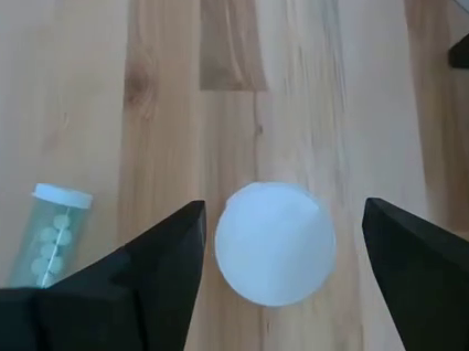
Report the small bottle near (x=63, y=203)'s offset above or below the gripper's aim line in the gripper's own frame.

You'd move 2.7 cm down.

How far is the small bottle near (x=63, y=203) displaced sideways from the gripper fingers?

Best guess: 10.2 cm left.

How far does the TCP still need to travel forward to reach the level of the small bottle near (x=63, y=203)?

Roughly 5.6 cm ahead of the tips.

